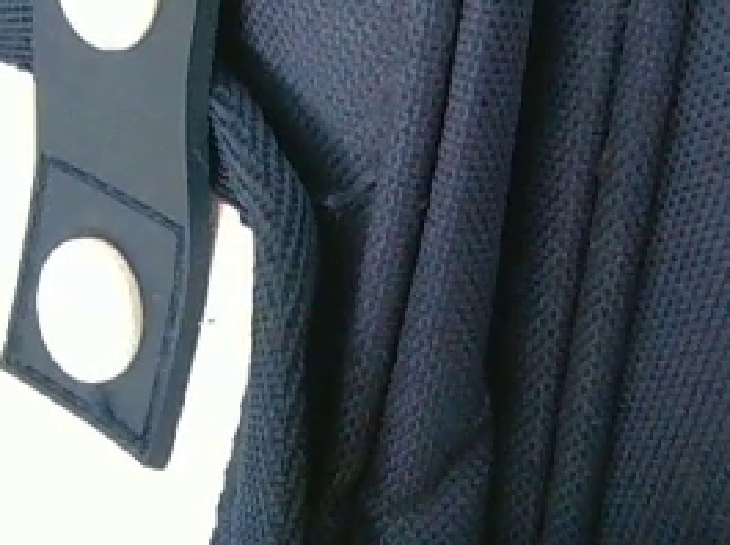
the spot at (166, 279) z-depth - 4.1 inches
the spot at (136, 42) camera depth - 3.8 inches
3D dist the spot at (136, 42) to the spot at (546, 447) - 2.0 inches
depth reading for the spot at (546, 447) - 3.5 inches
